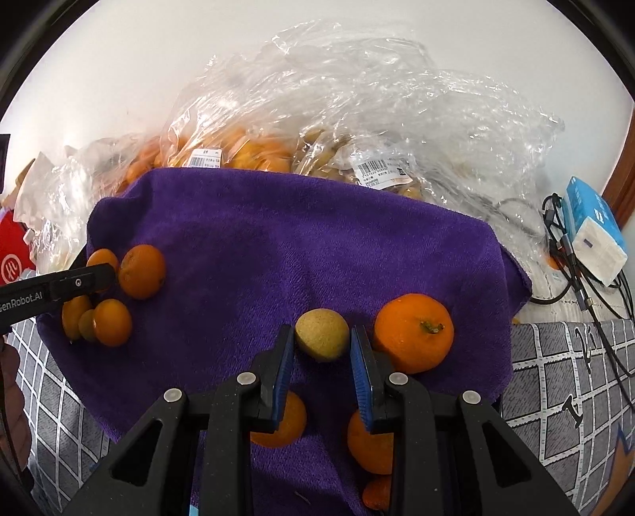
- Using depth, how far is the purple towel at <258, 249> from the yellowish fruit at <322, 334>?
[a] 19.4 cm
[b] 8.9 cm
- b
- How wide should I open the fingers to get around the yellowish fruit at <322, 334>?
[a] 2.7 cm
[b] 13.6 cm
[c] 4.6 cm
[d] 8.0 cm
- a
- Please report the distance between the lens and the yellowish fruit at <322, 334>.
[a] 17.8 cm
[b] 6.8 cm
[c] 11.0 cm
[d] 4.2 cm
- c
